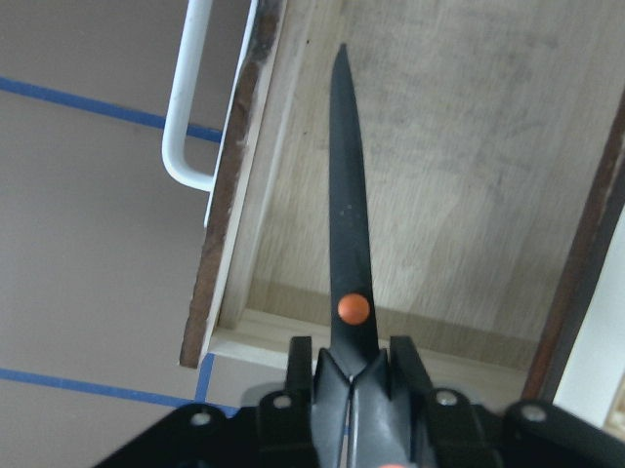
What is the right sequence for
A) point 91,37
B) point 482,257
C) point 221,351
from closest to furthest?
point 221,351 → point 482,257 → point 91,37

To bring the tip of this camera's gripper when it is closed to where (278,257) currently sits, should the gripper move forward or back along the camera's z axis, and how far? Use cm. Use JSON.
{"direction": "forward", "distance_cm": 10.6}

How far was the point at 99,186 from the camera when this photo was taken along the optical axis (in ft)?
1.227

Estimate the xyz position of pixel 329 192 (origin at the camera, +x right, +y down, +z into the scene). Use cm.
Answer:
(0.4, -1.4, 15.8)

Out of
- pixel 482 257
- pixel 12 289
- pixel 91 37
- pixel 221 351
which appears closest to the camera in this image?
pixel 221 351

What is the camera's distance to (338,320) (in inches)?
5.89

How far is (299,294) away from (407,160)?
10.2 centimetres

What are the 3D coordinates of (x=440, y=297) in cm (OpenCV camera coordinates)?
(7.7, 4.0, 27.9)

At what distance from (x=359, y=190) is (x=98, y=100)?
11.66 inches

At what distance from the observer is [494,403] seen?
26.3 cm

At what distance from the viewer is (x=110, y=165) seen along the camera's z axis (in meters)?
0.372

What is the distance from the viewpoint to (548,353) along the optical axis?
17.6 cm

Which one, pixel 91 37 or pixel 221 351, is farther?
pixel 91 37

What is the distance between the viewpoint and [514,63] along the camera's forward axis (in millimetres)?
254

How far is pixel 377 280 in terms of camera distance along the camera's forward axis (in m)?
0.274

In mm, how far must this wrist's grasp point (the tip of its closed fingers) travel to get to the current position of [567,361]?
83

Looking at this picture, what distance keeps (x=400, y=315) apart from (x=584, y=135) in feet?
0.494

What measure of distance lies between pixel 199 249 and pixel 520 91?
0.271m

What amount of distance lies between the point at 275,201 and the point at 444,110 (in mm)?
110

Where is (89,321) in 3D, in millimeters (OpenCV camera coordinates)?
(-196, 76, 390)

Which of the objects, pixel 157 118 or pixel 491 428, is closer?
pixel 491 428

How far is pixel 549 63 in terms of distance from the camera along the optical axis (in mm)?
254

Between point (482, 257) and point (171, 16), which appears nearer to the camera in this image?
point (482, 257)

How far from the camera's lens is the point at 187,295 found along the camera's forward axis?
1.291 feet

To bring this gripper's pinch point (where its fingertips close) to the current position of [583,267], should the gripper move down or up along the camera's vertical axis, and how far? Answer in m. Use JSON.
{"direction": "up", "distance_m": 0.045}

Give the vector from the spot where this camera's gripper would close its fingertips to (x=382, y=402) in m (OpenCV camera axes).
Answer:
(0.009, -0.004, -0.014)

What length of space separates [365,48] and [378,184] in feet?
0.251
